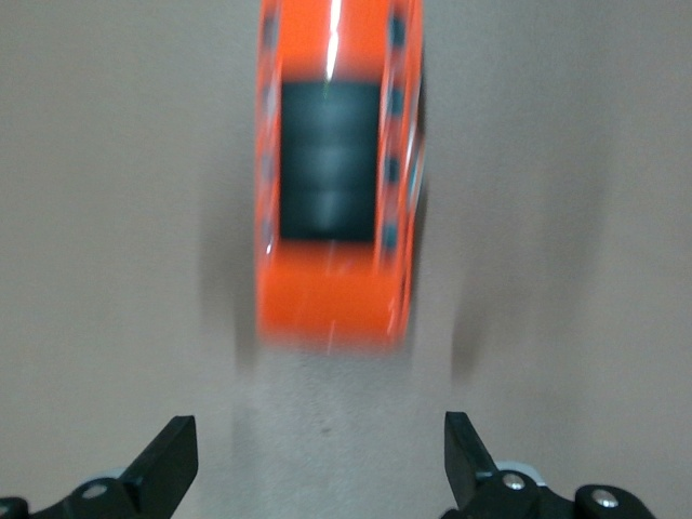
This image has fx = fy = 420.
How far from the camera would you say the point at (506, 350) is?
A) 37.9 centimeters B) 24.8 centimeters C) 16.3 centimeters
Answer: C
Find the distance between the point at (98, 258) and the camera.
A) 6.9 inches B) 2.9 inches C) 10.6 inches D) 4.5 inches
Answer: A
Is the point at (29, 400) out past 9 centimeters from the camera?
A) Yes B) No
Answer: A
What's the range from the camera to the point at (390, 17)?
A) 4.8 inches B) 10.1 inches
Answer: A
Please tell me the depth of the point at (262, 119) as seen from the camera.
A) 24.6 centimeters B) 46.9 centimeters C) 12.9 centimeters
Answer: C
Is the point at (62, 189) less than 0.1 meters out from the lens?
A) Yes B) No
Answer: B
